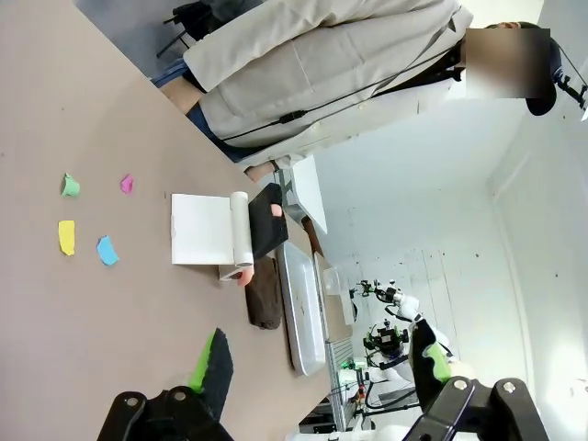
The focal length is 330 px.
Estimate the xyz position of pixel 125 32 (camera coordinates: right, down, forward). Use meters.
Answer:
(-0.985, -1.124, 1.541)

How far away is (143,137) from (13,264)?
26.1cm

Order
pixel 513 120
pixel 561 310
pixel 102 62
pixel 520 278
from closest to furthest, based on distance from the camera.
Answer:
1. pixel 102 62
2. pixel 561 310
3. pixel 513 120
4. pixel 520 278

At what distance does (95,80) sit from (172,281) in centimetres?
27.2

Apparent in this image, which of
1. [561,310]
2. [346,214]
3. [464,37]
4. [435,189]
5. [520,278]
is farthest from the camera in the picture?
[346,214]

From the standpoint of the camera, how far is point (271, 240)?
17.17 inches

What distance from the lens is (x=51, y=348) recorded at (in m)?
0.211

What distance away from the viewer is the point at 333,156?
3.541 m

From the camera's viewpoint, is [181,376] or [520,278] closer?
[181,376]

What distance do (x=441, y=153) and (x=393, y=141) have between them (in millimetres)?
637

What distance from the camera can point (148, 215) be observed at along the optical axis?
39.1 cm

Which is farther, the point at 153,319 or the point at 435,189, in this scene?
the point at 435,189

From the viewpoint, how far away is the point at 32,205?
0.224m

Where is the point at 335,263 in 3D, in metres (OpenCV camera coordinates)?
(0.544, 0.497, 4.347)

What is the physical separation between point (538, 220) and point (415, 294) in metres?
1.734

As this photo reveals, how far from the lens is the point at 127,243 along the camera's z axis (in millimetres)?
342

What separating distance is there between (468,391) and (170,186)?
0.451m

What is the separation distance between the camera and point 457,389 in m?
0.078

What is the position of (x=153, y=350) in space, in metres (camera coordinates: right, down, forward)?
(-0.160, 0.143, 0.339)

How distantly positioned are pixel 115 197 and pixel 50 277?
0.131 meters

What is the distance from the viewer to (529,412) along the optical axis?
61mm

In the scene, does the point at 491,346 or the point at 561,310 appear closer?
the point at 561,310

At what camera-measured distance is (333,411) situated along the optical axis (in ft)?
6.454
